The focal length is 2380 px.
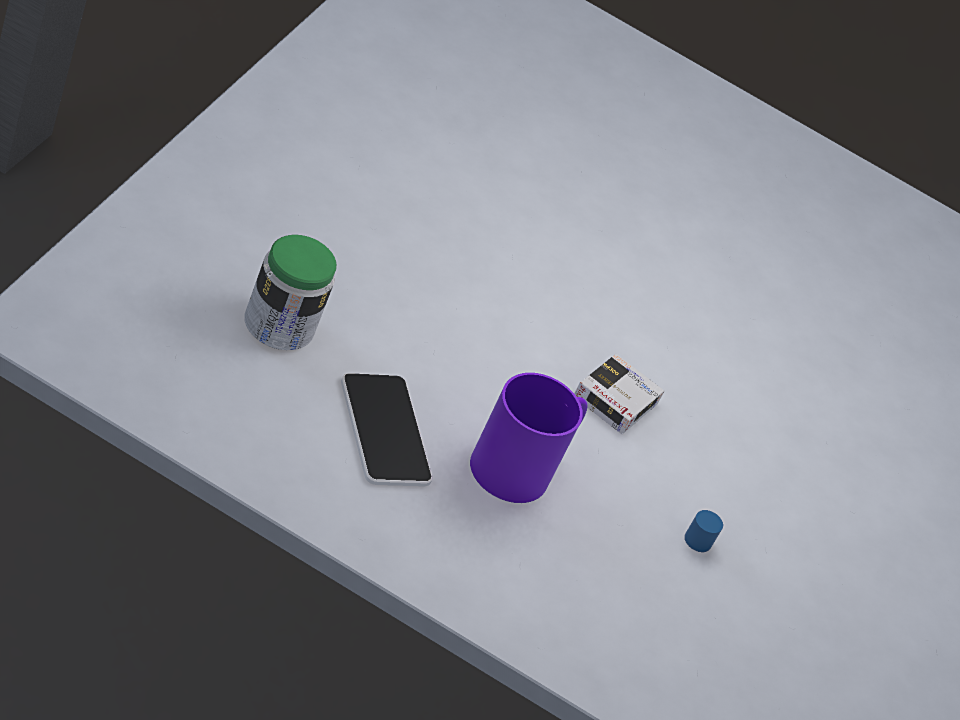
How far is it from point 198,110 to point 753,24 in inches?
53.85

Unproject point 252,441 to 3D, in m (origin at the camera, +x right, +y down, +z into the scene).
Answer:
(-0.239, 0.086, 2.502)

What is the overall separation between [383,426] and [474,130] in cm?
56.5

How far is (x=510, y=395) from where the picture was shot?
2.558m

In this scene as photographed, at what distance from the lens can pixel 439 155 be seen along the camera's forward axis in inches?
115.50

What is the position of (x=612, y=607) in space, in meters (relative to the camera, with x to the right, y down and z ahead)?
(0.139, 0.260, 2.501)

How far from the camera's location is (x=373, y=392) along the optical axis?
259.8cm

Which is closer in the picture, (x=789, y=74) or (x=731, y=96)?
(x=731, y=96)

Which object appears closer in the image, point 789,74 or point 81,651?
point 81,651

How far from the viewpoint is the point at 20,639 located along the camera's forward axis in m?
3.367

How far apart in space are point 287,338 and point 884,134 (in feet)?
8.577

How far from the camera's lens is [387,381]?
2.617 metres

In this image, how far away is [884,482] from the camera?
2776 mm

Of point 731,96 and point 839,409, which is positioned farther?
point 731,96

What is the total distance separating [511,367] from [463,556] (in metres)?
0.303

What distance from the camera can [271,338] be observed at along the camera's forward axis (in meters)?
2.591

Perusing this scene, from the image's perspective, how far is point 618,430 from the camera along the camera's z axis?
2689 millimetres
